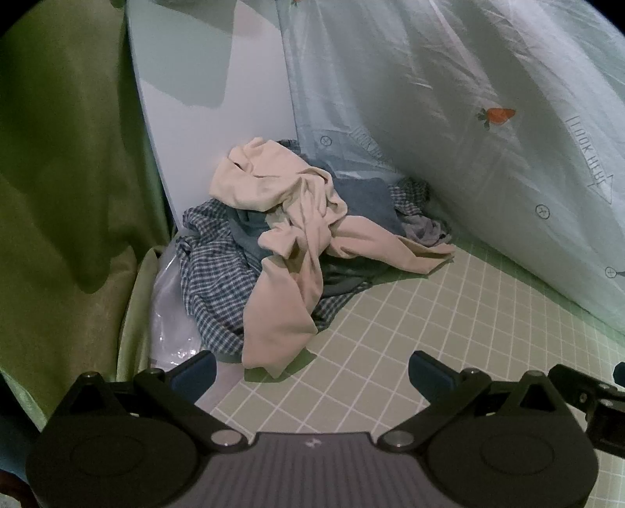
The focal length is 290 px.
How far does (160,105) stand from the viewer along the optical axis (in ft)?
1.26

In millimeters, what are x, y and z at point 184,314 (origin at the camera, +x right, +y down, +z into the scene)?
(-197, 51, 421)

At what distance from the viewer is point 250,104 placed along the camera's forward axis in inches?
21.14

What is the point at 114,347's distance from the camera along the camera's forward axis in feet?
1.21

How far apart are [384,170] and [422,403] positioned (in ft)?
1.77

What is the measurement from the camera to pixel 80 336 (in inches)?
13.80

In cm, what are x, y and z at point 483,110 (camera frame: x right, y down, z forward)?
(29.0, -28.6, 35.5)

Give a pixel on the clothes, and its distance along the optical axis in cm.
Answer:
(297,242), 40.2 cm

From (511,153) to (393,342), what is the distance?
1.242 feet

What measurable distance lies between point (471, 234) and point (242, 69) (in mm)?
627

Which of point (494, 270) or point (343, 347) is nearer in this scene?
point (343, 347)

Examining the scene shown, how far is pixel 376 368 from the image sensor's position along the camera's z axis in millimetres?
369

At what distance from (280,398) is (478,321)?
1.111 ft

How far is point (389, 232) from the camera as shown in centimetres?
48.7

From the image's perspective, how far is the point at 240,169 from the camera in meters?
0.50

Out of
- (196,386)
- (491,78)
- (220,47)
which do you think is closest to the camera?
(196,386)

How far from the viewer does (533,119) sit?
0.30 metres

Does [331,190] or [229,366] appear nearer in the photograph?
[229,366]
